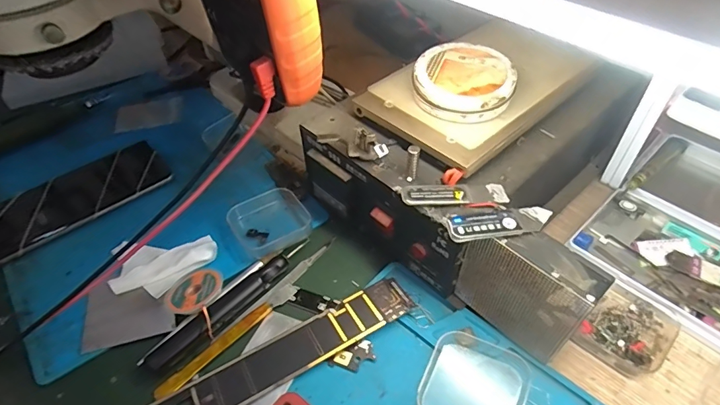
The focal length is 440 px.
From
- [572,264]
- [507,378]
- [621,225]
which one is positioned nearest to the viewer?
[572,264]

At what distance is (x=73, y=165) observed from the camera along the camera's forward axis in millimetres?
434

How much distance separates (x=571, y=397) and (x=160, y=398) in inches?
10.73

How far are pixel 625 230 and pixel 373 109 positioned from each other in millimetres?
249

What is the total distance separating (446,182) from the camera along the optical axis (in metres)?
0.301

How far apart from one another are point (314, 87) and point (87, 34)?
0.167 metres

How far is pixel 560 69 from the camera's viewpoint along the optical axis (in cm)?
36.6

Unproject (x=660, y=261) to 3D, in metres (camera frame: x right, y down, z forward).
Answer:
(0.244, 0.048, 0.352)

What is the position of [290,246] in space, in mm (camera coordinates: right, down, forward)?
(-59, 37, 367)

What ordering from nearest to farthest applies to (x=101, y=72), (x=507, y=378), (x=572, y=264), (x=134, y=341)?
(x=572, y=264)
(x=507, y=378)
(x=134, y=341)
(x=101, y=72)

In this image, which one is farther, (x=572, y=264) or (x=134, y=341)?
(x=134, y=341)

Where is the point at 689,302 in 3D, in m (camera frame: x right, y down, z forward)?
(0.252, 0.077, 0.330)

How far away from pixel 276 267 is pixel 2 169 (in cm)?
33.3

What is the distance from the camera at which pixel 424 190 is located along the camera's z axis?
0.963ft

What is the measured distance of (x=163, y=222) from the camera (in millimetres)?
304

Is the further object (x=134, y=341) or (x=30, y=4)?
(x=134, y=341)

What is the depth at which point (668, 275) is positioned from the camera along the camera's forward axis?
1.135 feet

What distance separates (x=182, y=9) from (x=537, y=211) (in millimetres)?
306

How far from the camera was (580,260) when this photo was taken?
0.843 feet

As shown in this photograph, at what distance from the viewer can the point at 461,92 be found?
0.310m

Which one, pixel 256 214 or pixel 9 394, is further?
pixel 256 214

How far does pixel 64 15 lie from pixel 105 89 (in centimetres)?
26.7

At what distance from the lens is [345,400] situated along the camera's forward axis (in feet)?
0.938
